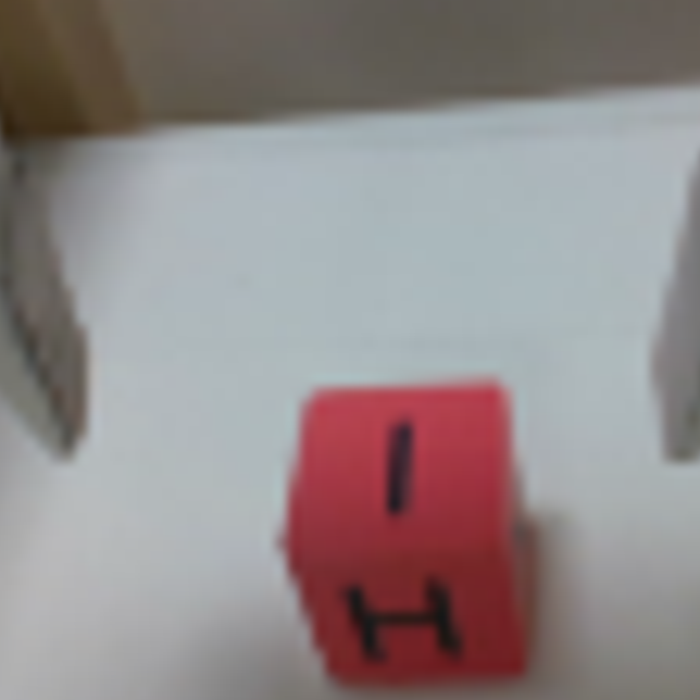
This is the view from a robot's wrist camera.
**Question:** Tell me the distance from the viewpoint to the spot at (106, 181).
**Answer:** ~13.5 inches

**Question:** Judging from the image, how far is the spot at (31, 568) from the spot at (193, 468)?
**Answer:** ~1.4 inches

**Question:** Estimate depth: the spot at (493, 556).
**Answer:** ~7.4 inches

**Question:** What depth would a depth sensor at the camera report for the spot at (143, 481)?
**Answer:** ~10.4 inches

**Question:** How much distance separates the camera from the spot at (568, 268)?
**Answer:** ~11.3 inches

